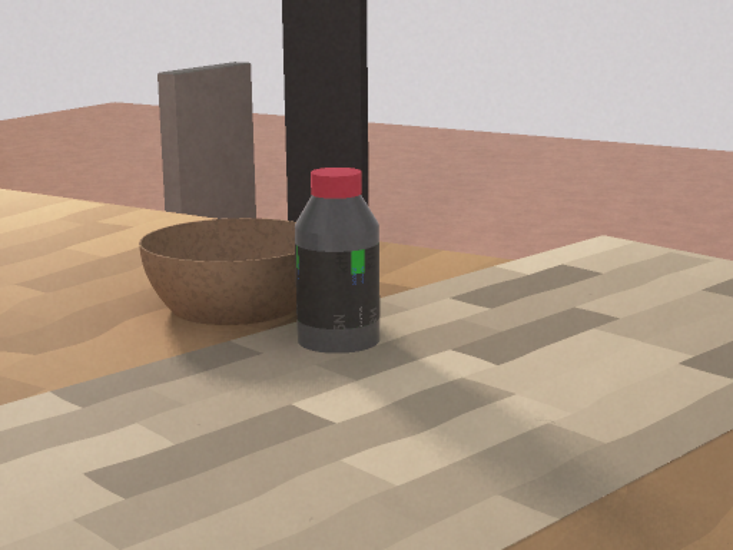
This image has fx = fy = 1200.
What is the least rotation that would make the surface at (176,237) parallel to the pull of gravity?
7°
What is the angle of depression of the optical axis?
15°
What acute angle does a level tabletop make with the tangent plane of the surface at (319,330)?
89°
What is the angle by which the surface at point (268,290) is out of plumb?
20°
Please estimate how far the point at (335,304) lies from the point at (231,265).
3.0 inches
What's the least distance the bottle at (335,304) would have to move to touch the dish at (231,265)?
0.6 inches
